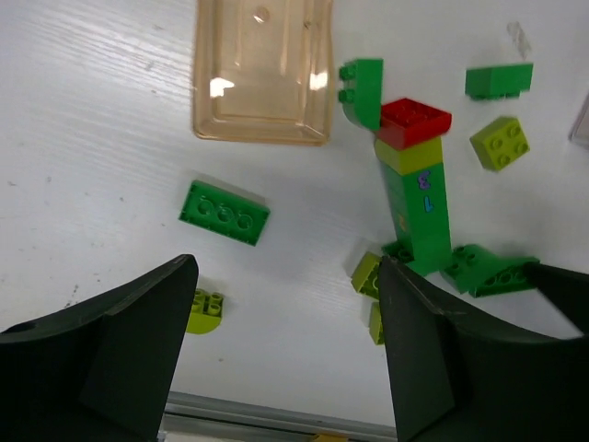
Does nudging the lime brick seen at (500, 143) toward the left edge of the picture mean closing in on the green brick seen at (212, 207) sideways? Yes
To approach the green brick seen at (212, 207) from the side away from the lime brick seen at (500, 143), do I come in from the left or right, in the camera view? Left
